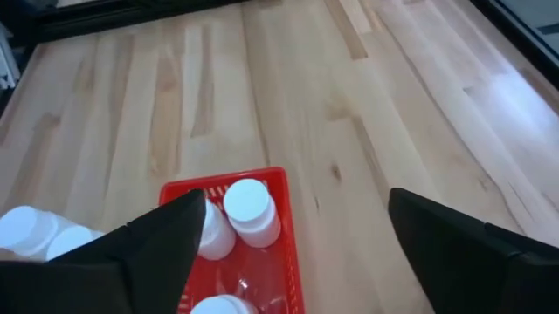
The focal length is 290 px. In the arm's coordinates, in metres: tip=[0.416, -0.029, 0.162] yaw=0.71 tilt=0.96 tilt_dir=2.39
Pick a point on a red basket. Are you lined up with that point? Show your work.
Red basket: at (255, 275)
Going straight down, the gripper lands at: (321, 282)
Error right in the image ≈ -0.059 m
Error up in the image ≈ 0.007 m
Image right, in the arm's axes = (cos(yaw), sin(yaw)) = (cos(0.71), sin(0.71)) = (0.758, 0.652)
Image up, in the arm's axes = (-sin(yaw), cos(yaw)) = (-0.652, 0.758)
Move = error right * image right + error up * image up = -0.059 * (0.758, 0.652) + 0.007 * (-0.652, 0.758) = (-0.049, -0.033) m
Target = tip + move = (0.416, -0.029) + (-0.049, -0.033) = (0.367, -0.062) m
Length of the move = sqrt((-0.049)^2 + (-0.033)^2) = 0.059 m
Lined up (within 0.02 m)? 0.059 >= 0.02, so no
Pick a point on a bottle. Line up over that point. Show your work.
Bottle: at (249, 204)
Going straight down, the gripper lands at: (321, 282)
Error right in the image ≈ -0.049 m
Error up in the image ≈ 0.045 m
Image right, in the arm's axes = (cos(yaw), sin(yaw)) = (cos(0.71), sin(0.71)) = (0.758, 0.652)
Image up, in the arm's axes = (-sin(yaw), cos(yaw)) = (-0.652, 0.758)
Move = error right * image right + error up * image up = -0.049 * (0.758, 0.652) + 0.045 * (-0.652, 0.758) = (-0.066, 0.002) m
Target = tip + move = (0.416, -0.029) + (-0.066, 0.002) = (0.350, -0.027) m
Length of the move = sqrt((-0.066)^2 + 0.002^2) = 0.066 m
Lined up to begin with (within 0.02 m)? 0.066 >= 0.02, so no
